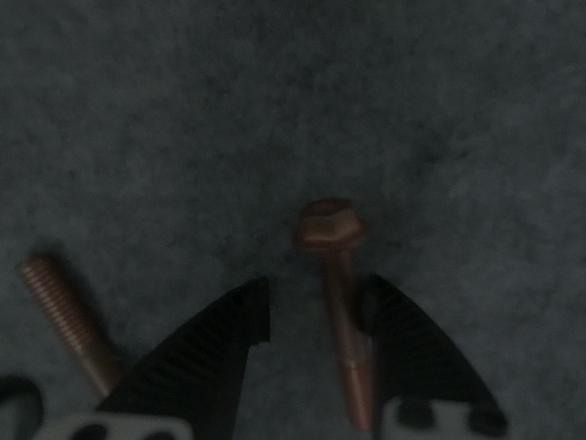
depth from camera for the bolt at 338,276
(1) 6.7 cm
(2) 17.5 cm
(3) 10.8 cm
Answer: (3)
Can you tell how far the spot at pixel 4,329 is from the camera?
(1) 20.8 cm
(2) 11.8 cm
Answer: (2)
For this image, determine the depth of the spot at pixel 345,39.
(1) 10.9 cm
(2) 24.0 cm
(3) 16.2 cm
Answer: (1)
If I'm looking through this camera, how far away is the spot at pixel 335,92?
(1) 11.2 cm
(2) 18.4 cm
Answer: (1)
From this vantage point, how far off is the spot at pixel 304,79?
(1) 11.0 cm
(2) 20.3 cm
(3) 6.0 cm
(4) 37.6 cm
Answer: (1)
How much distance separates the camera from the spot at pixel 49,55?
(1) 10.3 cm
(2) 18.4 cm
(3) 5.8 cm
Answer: (1)
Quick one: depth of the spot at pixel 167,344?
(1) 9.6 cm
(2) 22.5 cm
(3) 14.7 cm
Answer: (1)
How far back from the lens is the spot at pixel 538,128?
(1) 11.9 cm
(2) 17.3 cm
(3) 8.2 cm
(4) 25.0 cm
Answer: (1)
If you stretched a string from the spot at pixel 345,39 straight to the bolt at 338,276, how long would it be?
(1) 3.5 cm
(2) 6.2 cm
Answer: (2)
